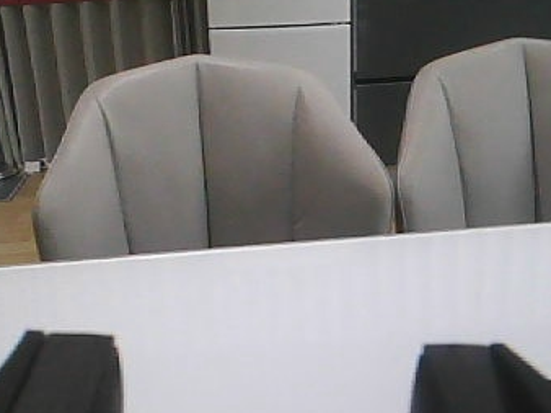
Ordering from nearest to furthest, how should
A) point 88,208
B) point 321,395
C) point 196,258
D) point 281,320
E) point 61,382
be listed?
point 61,382 < point 321,395 < point 281,320 < point 196,258 < point 88,208

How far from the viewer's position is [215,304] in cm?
76.2

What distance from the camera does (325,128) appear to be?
1.135 meters

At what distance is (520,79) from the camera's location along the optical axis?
123.1 cm

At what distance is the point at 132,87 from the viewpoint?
1.143 metres

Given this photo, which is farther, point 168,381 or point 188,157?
point 188,157

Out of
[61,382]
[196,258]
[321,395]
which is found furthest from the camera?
[196,258]

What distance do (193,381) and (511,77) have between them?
31.62 inches

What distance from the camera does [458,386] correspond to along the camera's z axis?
0.103 metres

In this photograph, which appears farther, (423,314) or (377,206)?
(377,206)

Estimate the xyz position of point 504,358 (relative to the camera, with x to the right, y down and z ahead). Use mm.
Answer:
(30, 20, 106)

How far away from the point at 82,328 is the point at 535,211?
0.776m

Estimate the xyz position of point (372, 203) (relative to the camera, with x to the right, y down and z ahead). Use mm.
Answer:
(133, -4, 1095)

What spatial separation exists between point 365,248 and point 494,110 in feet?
1.454

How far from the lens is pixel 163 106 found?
1157 millimetres

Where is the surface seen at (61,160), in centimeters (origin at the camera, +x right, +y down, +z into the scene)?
(-28.8, -6.1, 107.4)

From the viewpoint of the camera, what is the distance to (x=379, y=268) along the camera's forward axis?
82.9cm

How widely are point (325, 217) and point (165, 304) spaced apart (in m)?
0.415

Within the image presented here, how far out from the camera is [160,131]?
1.152m

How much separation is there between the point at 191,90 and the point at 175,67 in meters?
0.041

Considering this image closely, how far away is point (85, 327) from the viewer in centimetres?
72.4

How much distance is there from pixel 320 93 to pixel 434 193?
21.9 cm

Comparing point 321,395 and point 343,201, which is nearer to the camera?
point 321,395
